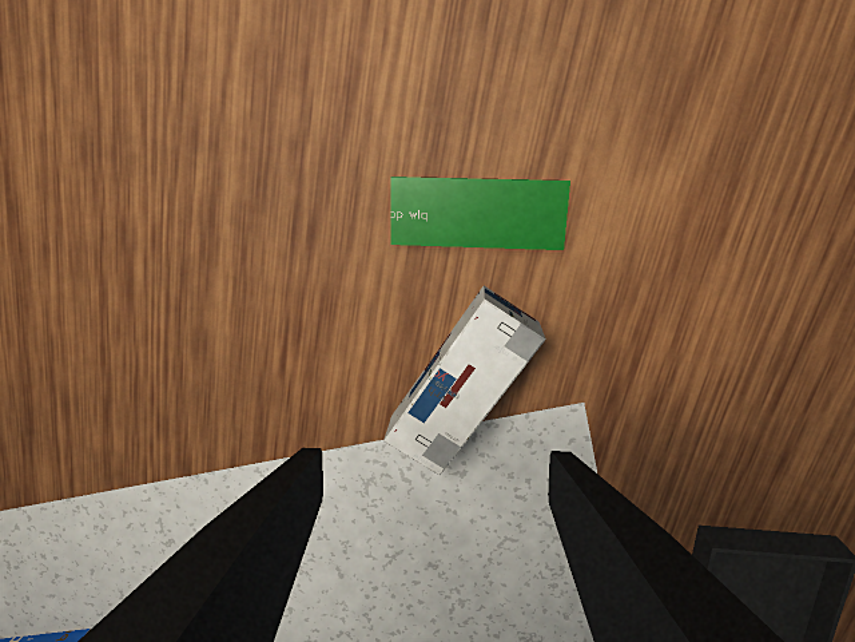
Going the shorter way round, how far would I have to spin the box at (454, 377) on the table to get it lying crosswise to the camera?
approx. 57 deg
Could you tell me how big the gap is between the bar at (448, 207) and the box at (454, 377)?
approx. 0.6 in
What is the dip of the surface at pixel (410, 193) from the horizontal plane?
approx. 0 deg
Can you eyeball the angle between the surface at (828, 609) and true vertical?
approx. 0 deg
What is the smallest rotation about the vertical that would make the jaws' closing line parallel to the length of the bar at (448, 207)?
approx. 1 deg
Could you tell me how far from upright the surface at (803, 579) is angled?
approx. 90 deg
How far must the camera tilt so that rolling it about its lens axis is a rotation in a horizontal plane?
approx. 18 deg
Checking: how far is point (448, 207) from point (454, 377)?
approx. 2.7 in
